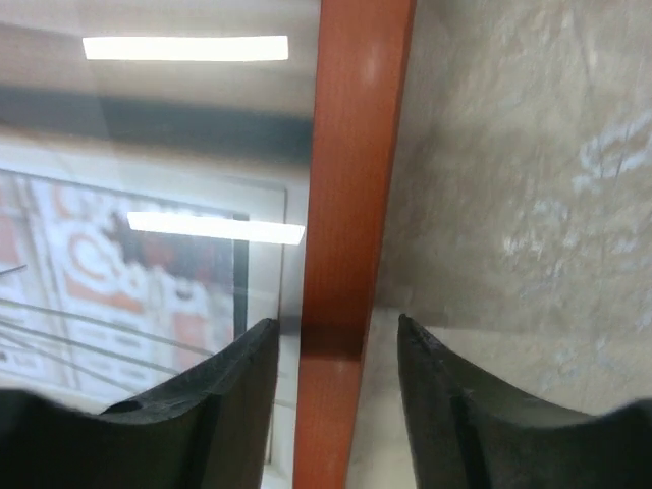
<question>For this image, determine the depth of point (64,64). I need it in centimeters. A rough figure will do. Return JSON.</question>
<answer>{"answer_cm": 14}</answer>
<question>Point (182,165) vs point (448,427): is the first one nearer the camera? Return JSON.</question>
<answer>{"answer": false}</answer>
<question>Measure point (64,64) to point (160,44), straight line. I need it in centimeters. A rough figure will do. Return JSON.</question>
<answer>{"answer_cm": 3}</answer>
